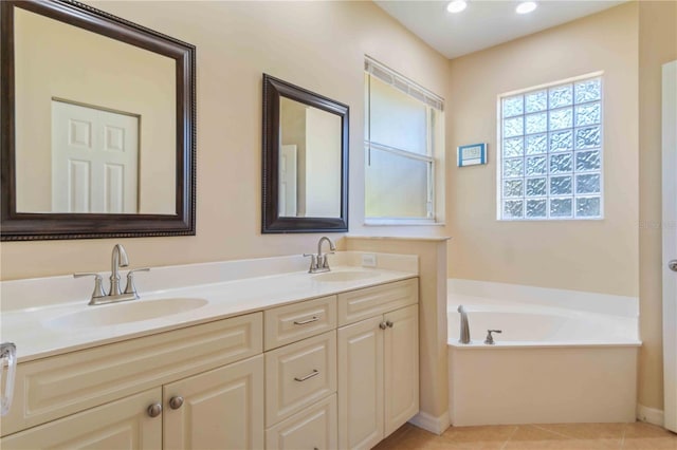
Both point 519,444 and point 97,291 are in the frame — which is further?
point 519,444

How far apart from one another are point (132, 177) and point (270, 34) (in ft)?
3.59

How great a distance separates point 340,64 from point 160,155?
4.58 feet

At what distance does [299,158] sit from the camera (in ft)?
6.84

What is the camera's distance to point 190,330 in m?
1.04

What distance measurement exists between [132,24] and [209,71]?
0.34 m

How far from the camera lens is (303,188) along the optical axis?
6.93ft

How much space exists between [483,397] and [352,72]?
2.25 meters

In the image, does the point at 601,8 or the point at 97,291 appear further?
the point at 601,8

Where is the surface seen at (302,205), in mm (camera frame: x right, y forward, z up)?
(-219, 2107, 117)

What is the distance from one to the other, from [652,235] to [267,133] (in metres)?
2.22

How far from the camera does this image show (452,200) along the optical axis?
354cm

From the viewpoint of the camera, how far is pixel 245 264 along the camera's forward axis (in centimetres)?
180

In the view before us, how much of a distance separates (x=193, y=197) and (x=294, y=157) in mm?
665

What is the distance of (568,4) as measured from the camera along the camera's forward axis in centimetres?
264

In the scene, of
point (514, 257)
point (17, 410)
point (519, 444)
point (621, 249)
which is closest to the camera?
point (17, 410)

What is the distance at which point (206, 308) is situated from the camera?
1187 mm

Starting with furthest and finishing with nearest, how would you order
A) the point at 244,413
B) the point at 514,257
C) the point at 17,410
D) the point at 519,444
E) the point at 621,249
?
1. the point at 514,257
2. the point at 621,249
3. the point at 519,444
4. the point at 244,413
5. the point at 17,410

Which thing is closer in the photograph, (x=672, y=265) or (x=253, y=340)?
(x=253, y=340)

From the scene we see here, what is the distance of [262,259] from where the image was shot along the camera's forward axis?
74.0 inches

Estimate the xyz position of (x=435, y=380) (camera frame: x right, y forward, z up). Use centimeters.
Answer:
(54, 196, -87)

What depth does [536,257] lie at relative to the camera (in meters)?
3.03

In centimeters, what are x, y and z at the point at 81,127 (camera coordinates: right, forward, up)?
(-95, 130, 36)
